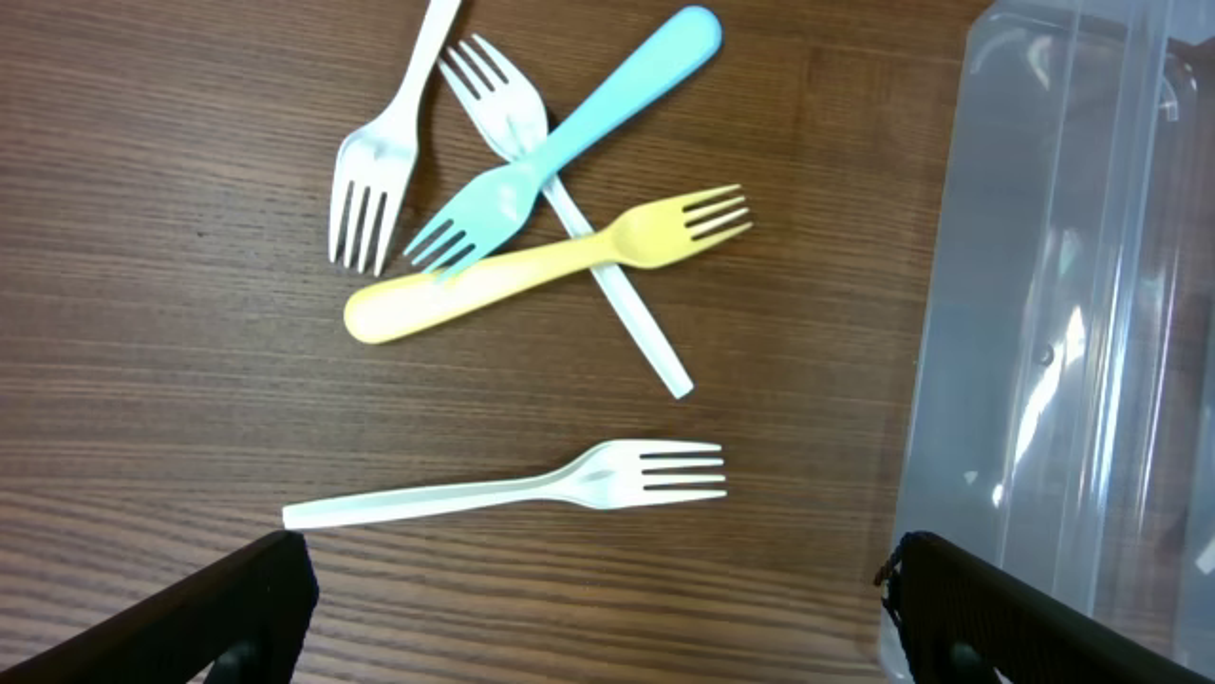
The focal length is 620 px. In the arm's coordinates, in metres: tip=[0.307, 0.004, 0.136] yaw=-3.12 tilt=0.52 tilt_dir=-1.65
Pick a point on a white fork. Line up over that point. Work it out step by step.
White fork: pixel (604, 483)
Spot straight below the gripper: (583, 453)
Gap right in the picture ≈ 0.009 m
Gap up in the picture ≈ -0.012 m
Picture right, in the arm's axes = (cos(yaw), sin(yaw)) = (cos(-3.12), sin(-3.12)) = (-1.000, -0.022)
Picture up, in the arm's axes = (-sin(yaw), cos(yaw)) = (0.022, -1.000)
Move = gap right × picture right + gap up × picture up = 0.009 × (-1.000, -0.022) + (-0.012) × (0.022, -1.000) = (-0.009, 0.012) m
Target = tip + move = (0.307, 0.004) + (-0.009, 0.012) = (0.298, 0.016) m
Length of the move = √((-0.009)² + 0.012²) = 0.015 m
Lined up before moving (within 0.02 m)? 0.015 < 0.02, so yes
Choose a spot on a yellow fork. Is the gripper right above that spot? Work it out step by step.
Yellow fork: pixel (648, 240)
Spot straight below the gripper: (583, 453)
Gap right in the picture ≈ 0.024 m
Gap up in the picture ≈ 0.083 m
Picture right, in the arm's axes = (cos(yaw), sin(yaw)) = (cos(-3.12), sin(-3.12)) = (-1.000, -0.022)
Picture up, in the arm's axes = (-sin(yaw), cos(yaw)) = (0.022, -1.000)
Move = gap right × picture right + gap up × picture up = 0.024 × (-1.000, -0.022) + 0.083 × (0.022, -1.000) = (-0.022, -0.084) m
Target = tip + move = (0.307, 0.004) + (-0.022, -0.084) = (0.285, -0.080) m
Length of the move = √((-0.022)² + (-0.084)²) = 0.087 m
Lined up (within 0.02 m)? 0.087 ≥ 0.02, so no
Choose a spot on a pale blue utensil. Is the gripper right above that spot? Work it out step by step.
Pale blue utensil: pixel (483, 217)
Spot straight below the gripper: (583, 453)
Gap right in the picture ≈ -0.039 m
Gap up in the picture ≈ 0.088 m
Picture right, in the arm's axes = (cos(yaw), sin(yaw)) = (cos(-3.12), sin(-3.12)) = (-1.000, -0.022)
Picture up, in the arm's axes = (-sin(yaw), cos(yaw)) = (0.022, -1.000)
Move = gap right × picture right + gap up × picture up = -0.039 × (-1.000, -0.022) + 0.088 × (0.022, -1.000) = (0.041, -0.087) m
Target = tip + move = (0.307, 0.004) + (0.041, -0.087) = (0.348, -0.083) m
Length of the move = √(0.041² + (-0.087)²) = 0.096 m
Lined up (within 0.02 m)? 0.096 ≥ 0.02, so no
